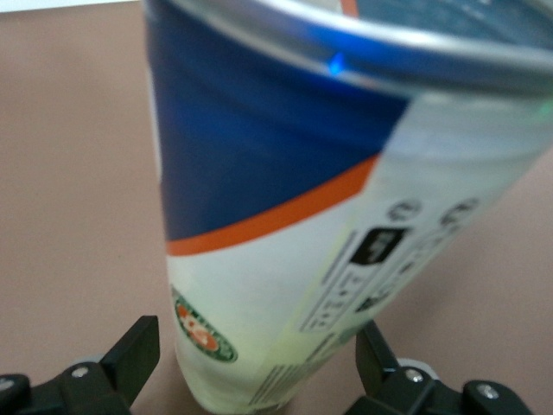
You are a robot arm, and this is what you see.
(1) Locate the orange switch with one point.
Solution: Can't see any orange switch
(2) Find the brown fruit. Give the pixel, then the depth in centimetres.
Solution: No brown fruit in view
